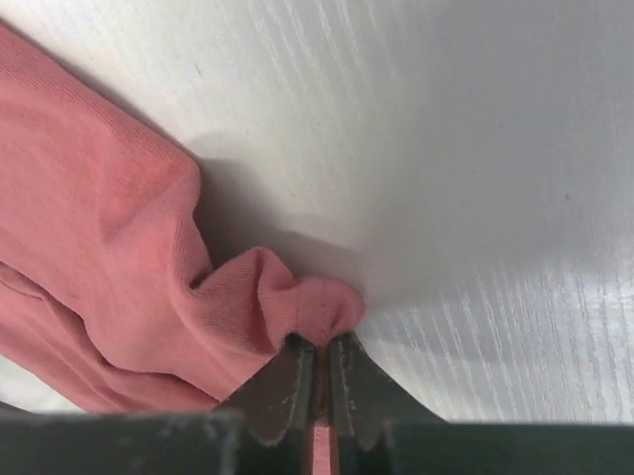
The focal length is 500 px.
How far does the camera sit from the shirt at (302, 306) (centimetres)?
13.1 cm
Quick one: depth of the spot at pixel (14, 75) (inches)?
5.6 in
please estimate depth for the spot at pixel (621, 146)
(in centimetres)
9.0 cm
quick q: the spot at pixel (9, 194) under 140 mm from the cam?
no
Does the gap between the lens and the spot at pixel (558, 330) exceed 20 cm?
no
